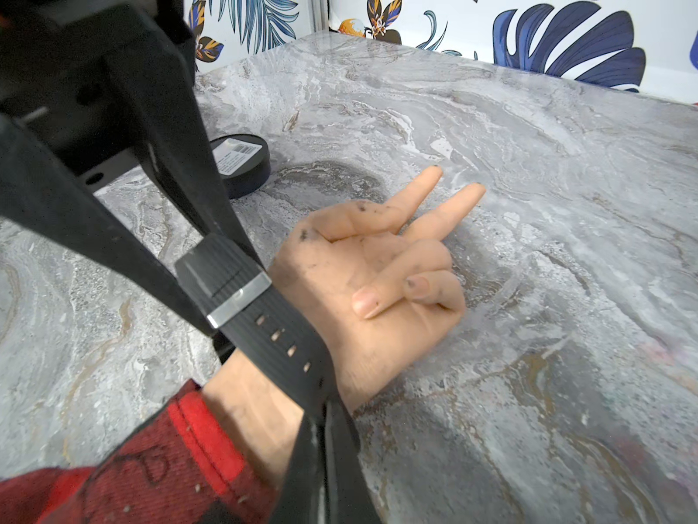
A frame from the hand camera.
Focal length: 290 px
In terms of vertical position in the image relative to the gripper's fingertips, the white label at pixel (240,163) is further up.
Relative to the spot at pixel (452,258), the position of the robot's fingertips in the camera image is lower.
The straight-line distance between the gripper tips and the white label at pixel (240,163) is 239 mm.
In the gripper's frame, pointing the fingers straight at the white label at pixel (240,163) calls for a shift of 82 mm left and 38 mm up.
